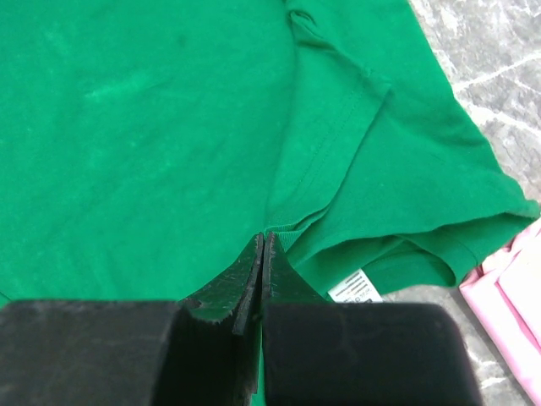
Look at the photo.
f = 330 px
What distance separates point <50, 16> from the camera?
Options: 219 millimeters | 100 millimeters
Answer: 219 millimeters
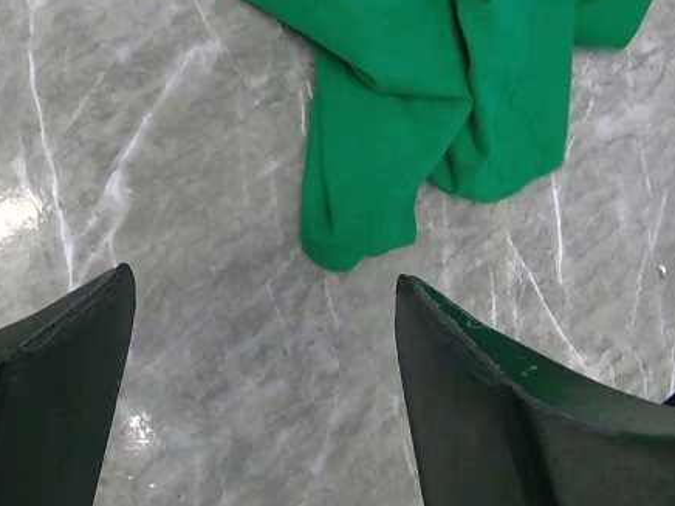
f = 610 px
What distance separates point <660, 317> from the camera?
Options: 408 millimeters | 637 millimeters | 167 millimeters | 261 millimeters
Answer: 408 millimeters
